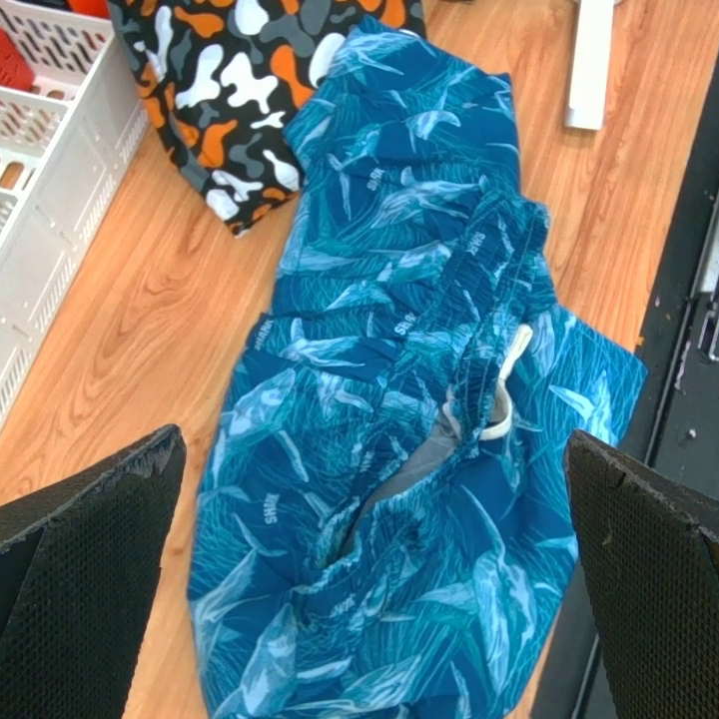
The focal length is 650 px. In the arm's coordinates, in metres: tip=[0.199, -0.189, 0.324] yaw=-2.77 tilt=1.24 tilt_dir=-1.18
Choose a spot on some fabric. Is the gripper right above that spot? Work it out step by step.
Fabric: pixel (386, 547)
Spot straight below the gripper: (396, 550)
Offset right in the image ≈ -0.005 m
Offset up in the image ≈ 0.000 m
Image right, in the arm's axes = (cos(yaw), sin(yaw)) = (cos(-2.77), sin(-2.77)) = (-0.932, -0.363)
Image up, in the arm's axes = (-sin(yaw), cos(yaw)) = (0.363, -0.932)
Move = offset right × image right + offset up × image up = -0.005 × (-0.932, -0.363) + 0.000 × (0.363, -0.932) = (0.005, 0.002) m
New position = tip + move = (0.199, -0.189) + (0.005, 0.002) = (0.204, -0.187) m
Distance to move = √(0.005² + 0.002²) = 0.005 m
Lined up (within 0.02 m)? 0.005 < 0.02, so yes
